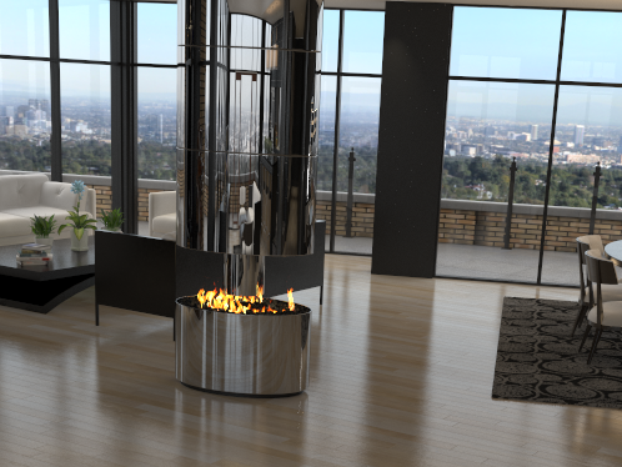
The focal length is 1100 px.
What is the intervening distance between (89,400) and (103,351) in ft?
4.11

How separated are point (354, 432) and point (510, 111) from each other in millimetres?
5955

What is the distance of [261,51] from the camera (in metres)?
6.51

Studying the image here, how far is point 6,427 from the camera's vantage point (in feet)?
19.7

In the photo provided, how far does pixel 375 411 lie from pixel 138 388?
4.95ft

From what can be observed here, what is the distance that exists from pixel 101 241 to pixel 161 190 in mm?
4941

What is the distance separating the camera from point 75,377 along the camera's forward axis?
23.3 feet

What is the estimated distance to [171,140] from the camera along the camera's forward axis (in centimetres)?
1335

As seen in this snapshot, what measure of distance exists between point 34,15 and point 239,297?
6504 millimetres

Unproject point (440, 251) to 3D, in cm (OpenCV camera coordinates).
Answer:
(136, 20, 1165)

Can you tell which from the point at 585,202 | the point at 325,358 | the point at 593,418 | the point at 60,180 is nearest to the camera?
the point at 593,418

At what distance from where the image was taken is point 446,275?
11.7 m

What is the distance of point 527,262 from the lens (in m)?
11.5

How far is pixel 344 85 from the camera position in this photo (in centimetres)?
1285

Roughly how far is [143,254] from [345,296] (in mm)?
2607

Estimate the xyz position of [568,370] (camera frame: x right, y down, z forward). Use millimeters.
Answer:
(1844, 971, 7781)

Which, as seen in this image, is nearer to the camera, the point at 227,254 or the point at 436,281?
the point at 227,254

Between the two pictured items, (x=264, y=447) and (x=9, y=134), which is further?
(x=9, y=134)

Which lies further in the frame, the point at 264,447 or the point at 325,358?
the point at 325,358

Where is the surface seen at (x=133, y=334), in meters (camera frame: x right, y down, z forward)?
(-1.36, 0.77, 8.43)

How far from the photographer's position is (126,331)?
851 cm

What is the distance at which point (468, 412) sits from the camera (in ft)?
21.8

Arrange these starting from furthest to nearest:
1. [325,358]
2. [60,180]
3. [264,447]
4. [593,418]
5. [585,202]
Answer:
[60,180] → [585,202] → [325,358] → [593,418] → [264,447]
